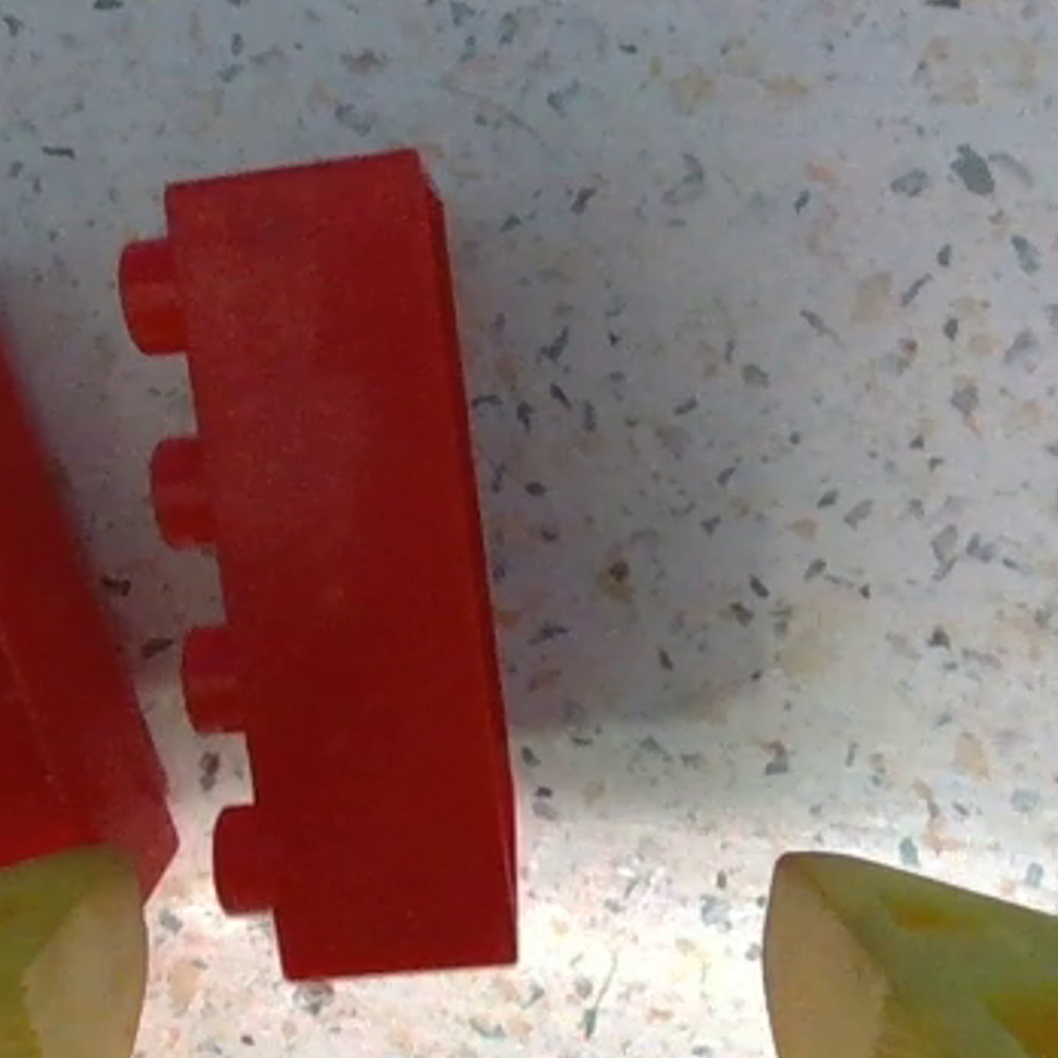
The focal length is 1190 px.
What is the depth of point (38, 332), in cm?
11.9
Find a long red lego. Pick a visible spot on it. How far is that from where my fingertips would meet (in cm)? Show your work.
Where the fingertips would meet: pixel (447, 916), depth ≈ 9.3 cm
Long red lego: pixel (299, 284), depth ≈ 8.8 cm
Forward = object depth − fingertip depth = 8.8 − 9.3 = -0.5 cm
Right of the fingertips ≈ -1.1 cm
Down from the fingertips ≈ -4.9 cm
Total distance = √(forward² + right² + down²) = √((-0.5)² + (-1.1)² + (-4.9)²) = 5.0 cm
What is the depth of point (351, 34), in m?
0.114
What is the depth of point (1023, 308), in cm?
11.4
